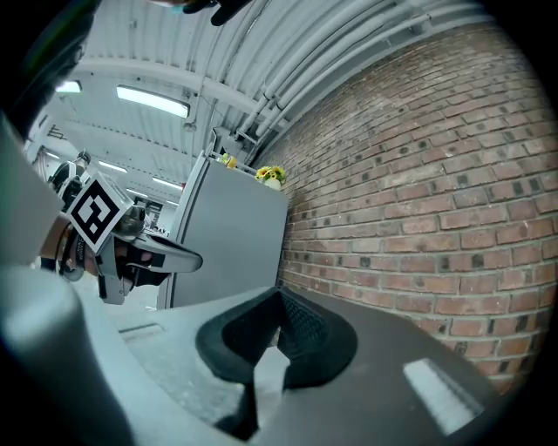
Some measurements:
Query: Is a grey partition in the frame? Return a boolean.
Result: True
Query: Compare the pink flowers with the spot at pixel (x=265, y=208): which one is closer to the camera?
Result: Not in frame
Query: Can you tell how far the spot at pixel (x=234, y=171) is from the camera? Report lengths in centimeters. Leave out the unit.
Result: 61.6
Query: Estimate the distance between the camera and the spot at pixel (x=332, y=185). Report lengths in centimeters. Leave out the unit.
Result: 64.1
